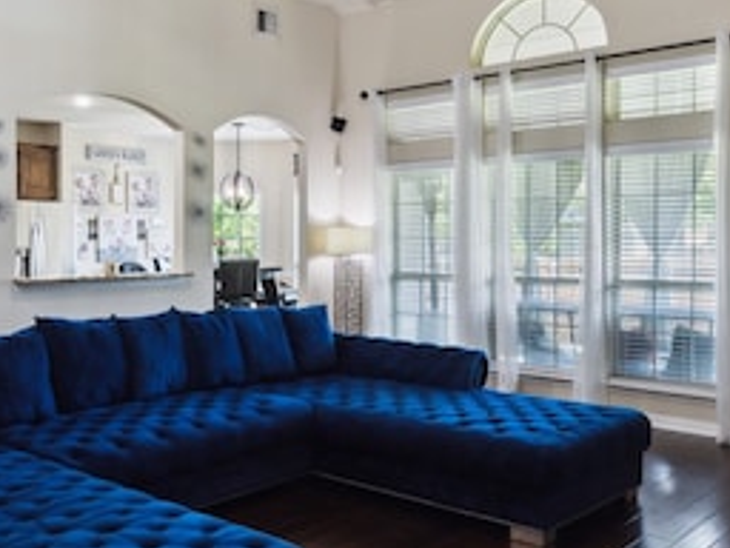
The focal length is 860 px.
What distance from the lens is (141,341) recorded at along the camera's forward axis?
4.58 m

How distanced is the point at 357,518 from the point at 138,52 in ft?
12.9

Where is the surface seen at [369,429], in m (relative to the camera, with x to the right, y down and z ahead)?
(0.00, 0.76, 4.30)

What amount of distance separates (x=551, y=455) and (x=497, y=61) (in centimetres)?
438

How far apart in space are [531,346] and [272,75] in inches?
125

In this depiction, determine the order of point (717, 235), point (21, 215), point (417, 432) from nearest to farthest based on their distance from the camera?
1. point (417, 432)
2. point (717, 235)
3. point (21, 215)

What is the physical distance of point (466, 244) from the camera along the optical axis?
7.09 metres

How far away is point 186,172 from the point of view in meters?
6.72

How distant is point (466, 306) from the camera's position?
7.13 m

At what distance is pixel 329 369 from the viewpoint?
5583 millimetres

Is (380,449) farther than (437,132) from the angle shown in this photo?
No

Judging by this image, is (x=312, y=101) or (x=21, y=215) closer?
(x=312, y=101)

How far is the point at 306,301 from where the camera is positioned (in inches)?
319

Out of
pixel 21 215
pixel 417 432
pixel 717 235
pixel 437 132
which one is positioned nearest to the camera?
pixel 417 432

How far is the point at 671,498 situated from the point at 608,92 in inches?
124

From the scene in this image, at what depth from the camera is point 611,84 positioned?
6.57m

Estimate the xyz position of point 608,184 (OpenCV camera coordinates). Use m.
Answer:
(1.77, -0.68, 6.60)

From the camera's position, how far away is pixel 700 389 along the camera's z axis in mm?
6236

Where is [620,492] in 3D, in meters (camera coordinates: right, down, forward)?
(1.20, 1.05, 4.38)

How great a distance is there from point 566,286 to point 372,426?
9.93 ft

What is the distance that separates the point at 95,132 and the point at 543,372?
605 centimetres

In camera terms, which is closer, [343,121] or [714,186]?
[714,186]

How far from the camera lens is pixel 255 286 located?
7512 millimetres
